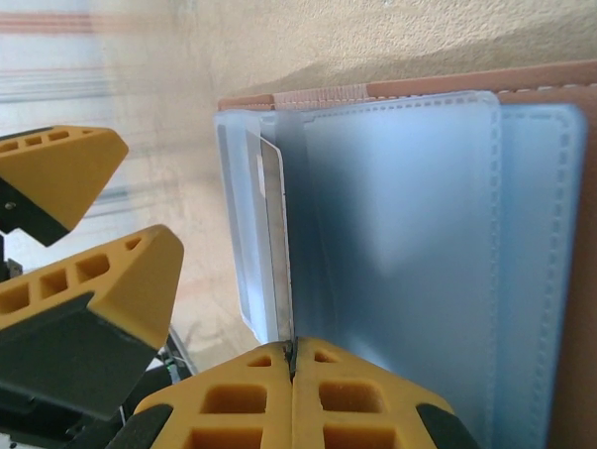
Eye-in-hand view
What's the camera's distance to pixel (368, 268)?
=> roughly 99 mm
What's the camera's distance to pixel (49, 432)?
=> roughly 135 mm
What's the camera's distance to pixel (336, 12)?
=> roughly 94 mm
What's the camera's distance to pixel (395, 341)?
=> roughly 96 mm
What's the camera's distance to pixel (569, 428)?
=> roughly 66 mm
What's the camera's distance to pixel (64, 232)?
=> roughly 221 mm
